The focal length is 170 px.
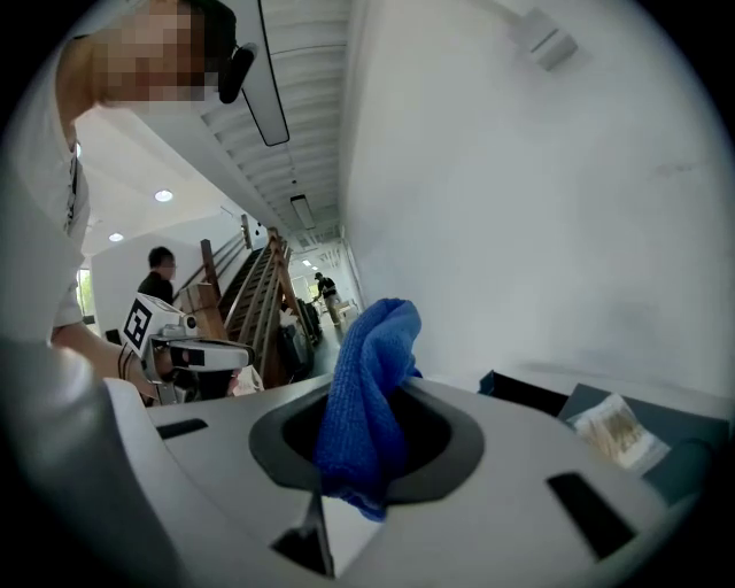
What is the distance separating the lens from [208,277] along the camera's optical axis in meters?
2.567

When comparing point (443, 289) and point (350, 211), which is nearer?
point (443, 289)

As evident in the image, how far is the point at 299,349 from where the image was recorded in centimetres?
222.8

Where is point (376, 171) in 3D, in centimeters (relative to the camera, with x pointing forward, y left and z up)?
(93.1, -5.4, 71.3)

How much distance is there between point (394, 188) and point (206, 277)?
11.785ft

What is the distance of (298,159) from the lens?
158.9 centimetres

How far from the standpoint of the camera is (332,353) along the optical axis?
2.827m

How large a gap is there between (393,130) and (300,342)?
2520mm

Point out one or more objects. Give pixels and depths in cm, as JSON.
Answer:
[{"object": "cloth", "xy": [365, 396], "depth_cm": 7.6}]

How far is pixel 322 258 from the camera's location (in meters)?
4.526

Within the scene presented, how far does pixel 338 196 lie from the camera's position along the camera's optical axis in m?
2.717

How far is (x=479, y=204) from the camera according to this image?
37.7cm

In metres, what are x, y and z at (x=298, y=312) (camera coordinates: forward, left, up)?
(2.764, 1.149, -0.383)

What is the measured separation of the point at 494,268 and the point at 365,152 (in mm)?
1074

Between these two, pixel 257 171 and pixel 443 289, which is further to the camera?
pixel 257 171

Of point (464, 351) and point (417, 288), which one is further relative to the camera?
point (417, 288)

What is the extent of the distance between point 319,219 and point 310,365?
284.5 cm

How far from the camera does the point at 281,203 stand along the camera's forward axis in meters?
2.434
